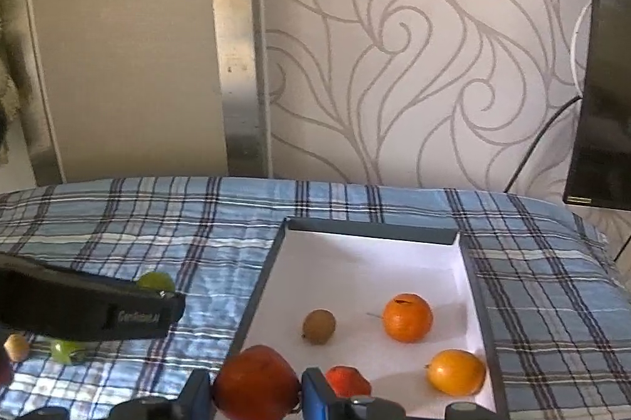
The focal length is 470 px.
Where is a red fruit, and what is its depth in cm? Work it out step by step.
Pixel: (257, 389)
Edge pixels: (225, 415), (286, 361)
Apparent span = √((286 − 225)² + (415 − 361)²) = 81 px
True span ≈ 2.4 cm
Distance = focal length × true span / apparent span = 470 × 2.4 / 81 = 13.9 cm
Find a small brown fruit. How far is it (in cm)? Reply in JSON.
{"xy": [320, 323], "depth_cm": 33.8}
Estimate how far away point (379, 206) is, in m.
0.52
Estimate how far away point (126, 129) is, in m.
0.65
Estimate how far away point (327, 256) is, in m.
0.44
